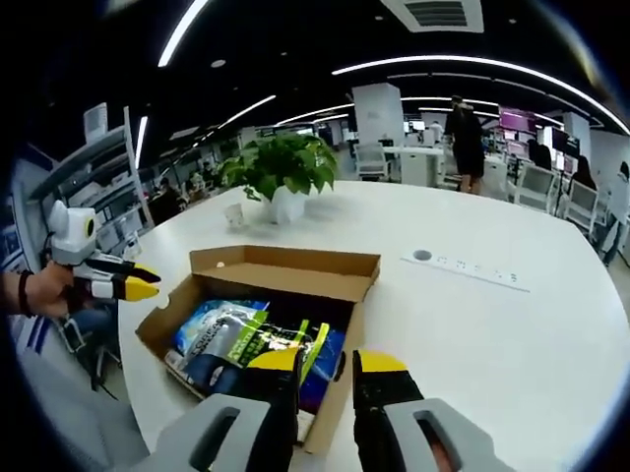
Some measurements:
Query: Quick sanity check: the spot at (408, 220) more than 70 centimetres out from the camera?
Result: no
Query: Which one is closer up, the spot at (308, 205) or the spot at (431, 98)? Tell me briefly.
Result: The spot at (308, 205) is in front.
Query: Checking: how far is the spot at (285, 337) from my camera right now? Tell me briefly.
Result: Roughly 20 centimetres from the viewpoint.
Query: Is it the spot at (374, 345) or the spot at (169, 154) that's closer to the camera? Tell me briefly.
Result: The spot at (374, 345) is nearer the lens.
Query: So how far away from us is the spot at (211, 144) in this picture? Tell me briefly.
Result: 479 centimetres or so.
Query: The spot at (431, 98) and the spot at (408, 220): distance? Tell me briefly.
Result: 624 centimetres or so.
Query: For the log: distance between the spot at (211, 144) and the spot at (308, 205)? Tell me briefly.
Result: They're about 590 centimetres apart.
